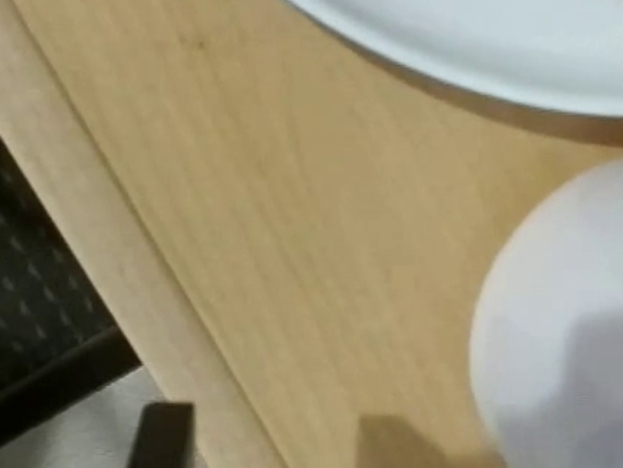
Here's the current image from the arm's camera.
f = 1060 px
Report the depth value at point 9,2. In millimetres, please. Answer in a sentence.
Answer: Point 9,2 has a depth from the camera of 206 mm.
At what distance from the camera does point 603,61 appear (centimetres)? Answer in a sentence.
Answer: The depth of point 603,61 is 21.6 cm.
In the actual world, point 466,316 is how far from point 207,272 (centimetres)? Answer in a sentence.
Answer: distance from point 466,316 to point 207,272 is roughly 5.8 cm
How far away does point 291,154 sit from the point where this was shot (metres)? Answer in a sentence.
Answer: Point 291,154 is at a depth of 0.217 m.
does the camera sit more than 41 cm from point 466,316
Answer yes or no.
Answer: No.
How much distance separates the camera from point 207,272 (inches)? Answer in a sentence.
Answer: The distance from the camera to point 207,272 is 8.6 in.
